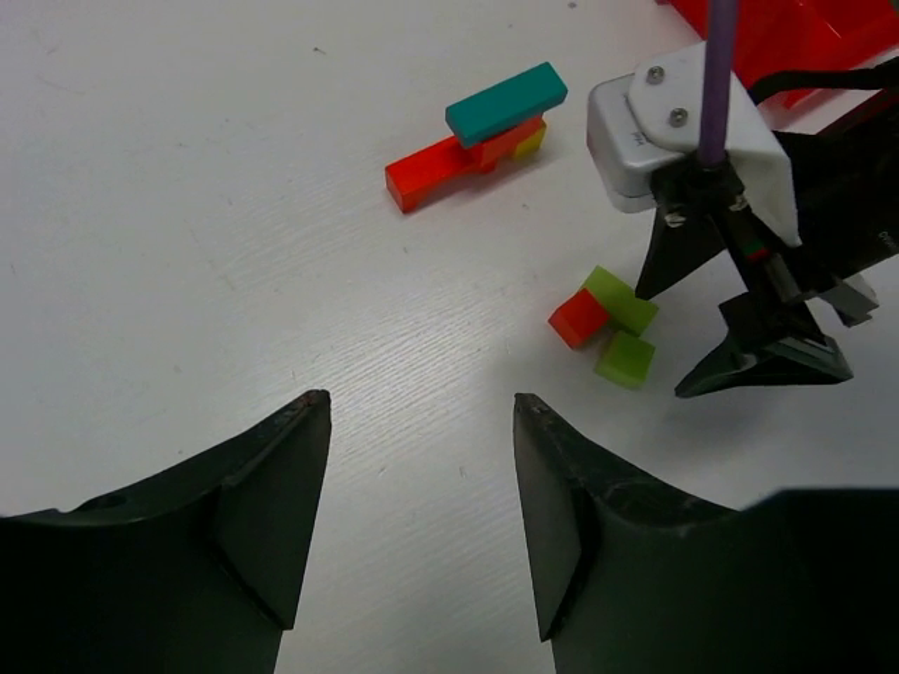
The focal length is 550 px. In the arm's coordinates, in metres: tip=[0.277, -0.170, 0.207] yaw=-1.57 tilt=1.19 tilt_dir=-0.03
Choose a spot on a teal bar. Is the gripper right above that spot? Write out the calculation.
Teal bar: pixel (488, 113)
Going straight down, the gripper lands at: (408, 465)
Error right in the image ≈ 0.044 m
Error up in the image ≈ 0.207 m
Image right, in the arm's axes = (cos(yaw), sin(yaw)) = (cos(-1.57), sin(-1.57)) = (0.001, -1.000)
Image up, in the arm's axes = (-sin(yaw), cos(yaw)) = (1.000, 0.001)
Move = error right · image right + error up · image up = 0.044 · (0.001, -1.000) + 0.207 · (1.000, 0.001) = (0.207, -0.044) m
New position = tip + move = (0.277, -0.170) + (0.207, -0.044) = (0.484, -0.214) m
Distance to move = √(0.207² + (-0.044)²) = 0.212 m
Lined up (within 0.02 m)? 0.212 ≥ 0.02, so no
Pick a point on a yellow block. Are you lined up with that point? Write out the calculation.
Yellow block: pixel (528, 146)
Going straight down, the gripper lands at: (408, 465)
Error right in the image ≈ 0.080 m
Error up in the image ≈ 0.221 m
Image right, in the arm's axes = (cos(yaw), sin(yaw)) = (cos(-1.57), sin(-1.57)) = (0.001, -1.000)
Image up, in the arm's axes = (-sin(yaw), cos(yaw)) = (1.000, 0.001)
Move = error right · image right + error up · image up = 0.080 · (0.001, -1.000) + 0.221 · (1.000, 0.001) = (0.221, -0.080) m
New position = tip + move = (0.277, -0.170) + (0.221, -0.080) = (0.498, -0.250) m
Distance to move = √(0.221² + (-0.080)²) = 0.235 m
Lined up (within 0.02 m)? 0.235 ≥ 0.02, so no
